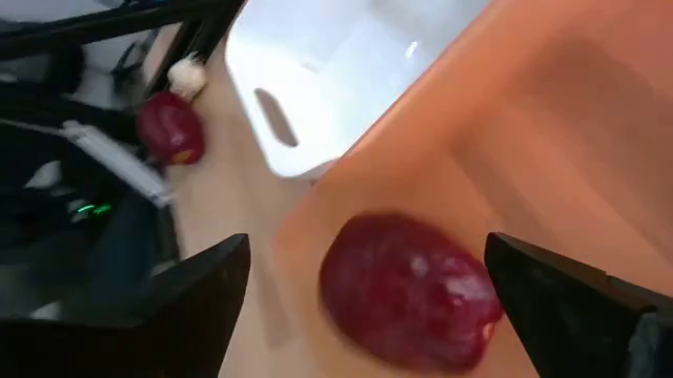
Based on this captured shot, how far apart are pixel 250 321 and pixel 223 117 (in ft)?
0.74

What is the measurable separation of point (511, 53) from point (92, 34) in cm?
41.8

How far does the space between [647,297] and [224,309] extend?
0.09 metres

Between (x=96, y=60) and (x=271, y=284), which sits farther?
(x=96, y=60)

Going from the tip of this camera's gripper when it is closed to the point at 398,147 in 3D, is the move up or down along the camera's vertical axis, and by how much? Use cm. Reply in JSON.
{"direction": "up", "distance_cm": 4.2}

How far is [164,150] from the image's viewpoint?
37.7cm

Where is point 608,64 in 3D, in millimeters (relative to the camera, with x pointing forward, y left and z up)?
(161, -125, 60)

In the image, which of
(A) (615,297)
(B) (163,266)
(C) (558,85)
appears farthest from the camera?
(B) (163,266)

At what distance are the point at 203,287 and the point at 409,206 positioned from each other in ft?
0.53

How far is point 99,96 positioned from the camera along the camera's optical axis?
306.2cm

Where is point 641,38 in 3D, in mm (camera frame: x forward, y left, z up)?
(154, -135, 69)

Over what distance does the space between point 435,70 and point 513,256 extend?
0.09m

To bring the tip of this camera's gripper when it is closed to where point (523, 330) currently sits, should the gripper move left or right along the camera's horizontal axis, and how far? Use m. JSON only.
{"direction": "right", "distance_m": 0.036}

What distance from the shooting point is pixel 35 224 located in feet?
1.77

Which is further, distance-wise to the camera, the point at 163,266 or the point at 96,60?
the point at 96,60

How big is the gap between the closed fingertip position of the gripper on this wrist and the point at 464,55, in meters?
0.09

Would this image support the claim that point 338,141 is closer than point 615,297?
No

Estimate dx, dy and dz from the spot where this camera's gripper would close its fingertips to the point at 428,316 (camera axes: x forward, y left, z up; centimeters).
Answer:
(5.0, -2.8, -4.1)

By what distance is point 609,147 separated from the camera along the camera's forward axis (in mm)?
157

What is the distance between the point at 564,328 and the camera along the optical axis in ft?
0.25

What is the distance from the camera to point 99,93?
120.26 inches

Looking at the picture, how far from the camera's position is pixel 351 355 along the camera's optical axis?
233mm

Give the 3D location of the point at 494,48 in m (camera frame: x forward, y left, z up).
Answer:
(0.152, -0.067, 0.064)

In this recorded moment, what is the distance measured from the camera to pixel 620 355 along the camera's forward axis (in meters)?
0.06

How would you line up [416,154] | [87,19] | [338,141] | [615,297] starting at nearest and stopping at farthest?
[615,297] < [416,154] < [338,141] < [87,19]

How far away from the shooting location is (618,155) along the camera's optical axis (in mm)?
154

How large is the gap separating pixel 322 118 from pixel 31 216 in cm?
55.6
